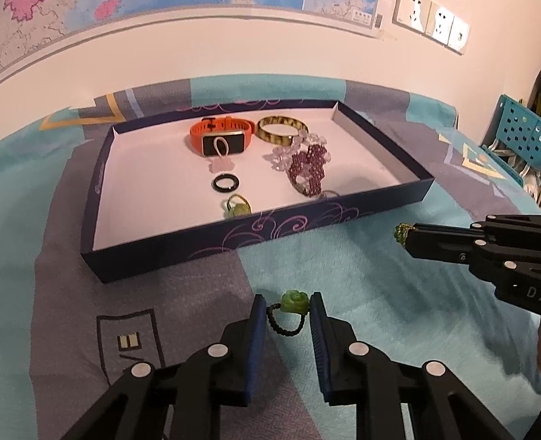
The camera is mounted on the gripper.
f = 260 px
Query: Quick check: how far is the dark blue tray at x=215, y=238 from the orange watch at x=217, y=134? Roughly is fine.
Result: 0.12 m
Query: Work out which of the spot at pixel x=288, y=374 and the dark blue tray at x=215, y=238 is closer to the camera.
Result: The spot at pixel x=288, y=374
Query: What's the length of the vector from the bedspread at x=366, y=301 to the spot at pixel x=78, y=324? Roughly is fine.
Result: 0.19 m
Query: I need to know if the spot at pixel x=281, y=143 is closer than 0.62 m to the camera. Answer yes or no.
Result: Yes
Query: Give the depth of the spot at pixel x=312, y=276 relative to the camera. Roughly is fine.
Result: 0.16 m
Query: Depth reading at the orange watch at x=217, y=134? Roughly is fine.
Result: 0.23 m
